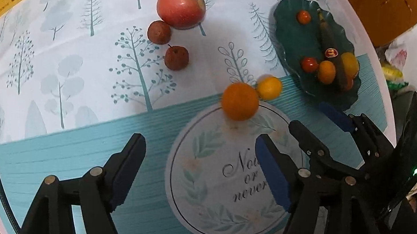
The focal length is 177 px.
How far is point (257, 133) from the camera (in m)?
0.219
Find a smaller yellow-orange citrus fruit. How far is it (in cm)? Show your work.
Location: (270, 87)
Endpoints: (267, 76), (272, 100)
Size in the image = √((272 − 267)² + (100 − 76)²) = 25 px
True size ≈ 3.2 cm
Distance = focal length × true size / size in the image = 177 × 3.2 / 25 = 22.7 cm
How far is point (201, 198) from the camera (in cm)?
18.6
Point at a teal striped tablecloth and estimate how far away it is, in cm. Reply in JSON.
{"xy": [84, 154], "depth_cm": 17.7}
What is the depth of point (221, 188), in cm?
19.3
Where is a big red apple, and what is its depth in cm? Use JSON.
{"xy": [181, 6], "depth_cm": 19.4}
